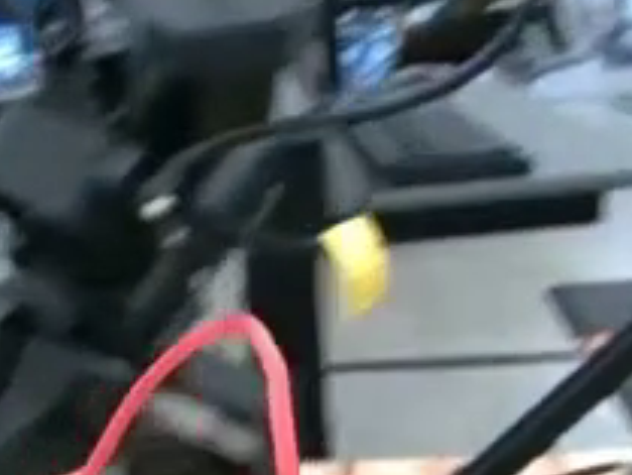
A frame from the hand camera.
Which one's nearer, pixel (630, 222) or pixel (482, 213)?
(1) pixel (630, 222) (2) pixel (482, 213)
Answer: 2
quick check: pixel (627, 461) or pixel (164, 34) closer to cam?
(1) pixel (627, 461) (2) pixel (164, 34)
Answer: 2
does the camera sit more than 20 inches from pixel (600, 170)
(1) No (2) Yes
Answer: 2
